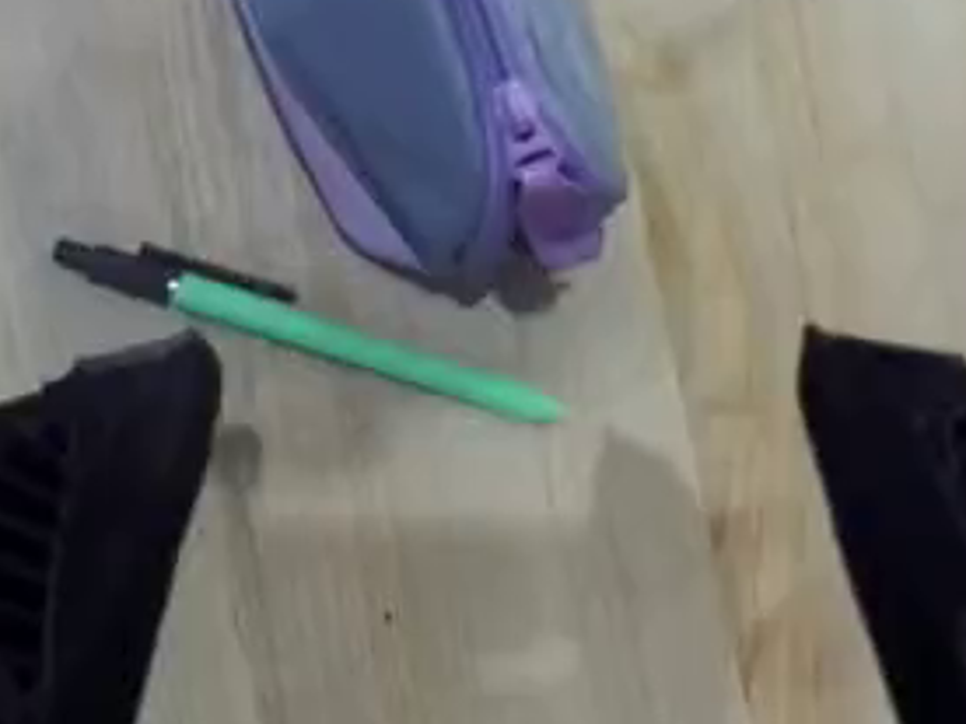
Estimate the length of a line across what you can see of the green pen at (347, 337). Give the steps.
Real span ~ 14.5 cm
Edges: (59, 245), (562, 407)
Span in pixels = sqrt((562 - 59)**2 + (407 - 245)**2) = 528 px
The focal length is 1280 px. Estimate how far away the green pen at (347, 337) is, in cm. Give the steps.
Depth = focal length * real span / span in pixels = 1280 * 14.5 / 528 = 35.2 cm
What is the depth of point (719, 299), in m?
0.387
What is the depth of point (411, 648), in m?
0.358
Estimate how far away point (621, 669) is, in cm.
37.1
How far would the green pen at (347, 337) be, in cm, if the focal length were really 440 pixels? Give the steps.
Depth = focal length * real span / span in pixels = 440 * 14.5 / 528 = 12.1 cm
